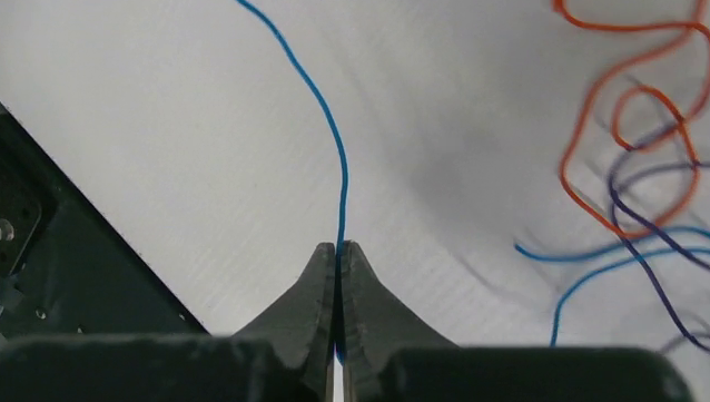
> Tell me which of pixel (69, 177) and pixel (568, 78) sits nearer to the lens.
Pixel (568, 78).
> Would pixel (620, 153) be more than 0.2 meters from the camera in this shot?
Nope.
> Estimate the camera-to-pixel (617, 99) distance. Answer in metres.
0.170 meters.
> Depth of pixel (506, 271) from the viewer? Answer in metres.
0.197 meters.
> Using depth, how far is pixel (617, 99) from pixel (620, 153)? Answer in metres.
0.019 meters.
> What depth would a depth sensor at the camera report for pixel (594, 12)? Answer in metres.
0.167 meters.
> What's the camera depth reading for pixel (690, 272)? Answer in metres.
0.174 meters.
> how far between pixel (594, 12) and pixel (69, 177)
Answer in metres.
0.273 meters.
